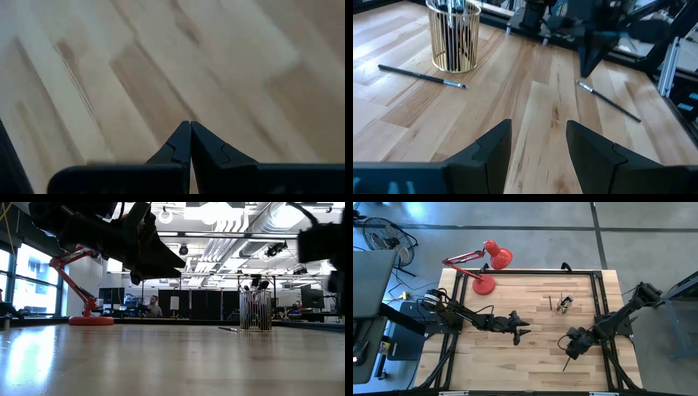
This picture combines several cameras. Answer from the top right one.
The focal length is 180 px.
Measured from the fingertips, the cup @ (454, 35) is 24 cm away.
